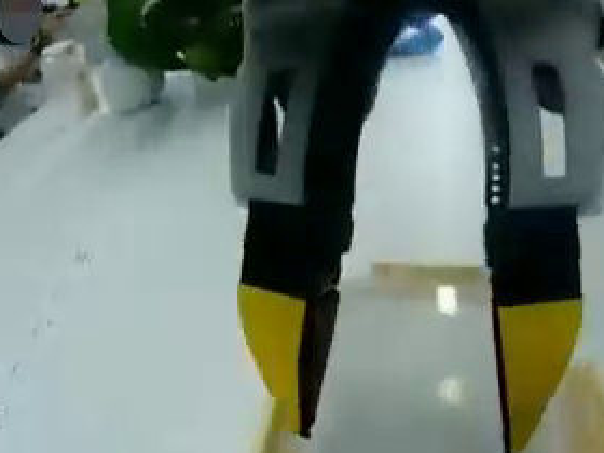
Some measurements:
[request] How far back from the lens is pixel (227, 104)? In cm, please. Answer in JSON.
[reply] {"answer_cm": 62.0}
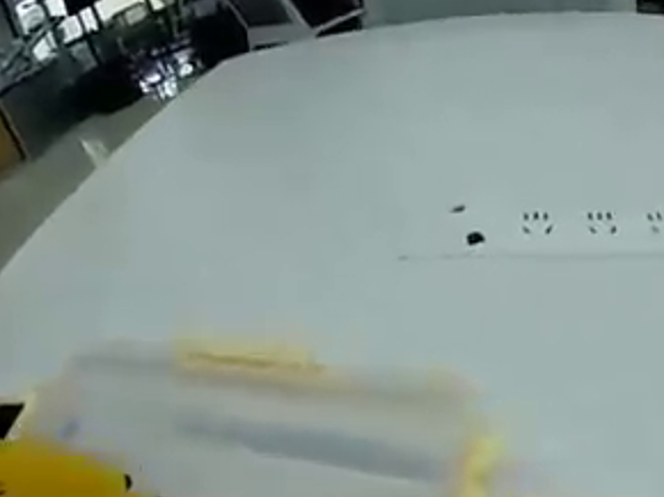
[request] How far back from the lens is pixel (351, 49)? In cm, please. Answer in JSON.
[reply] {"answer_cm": 72.6}
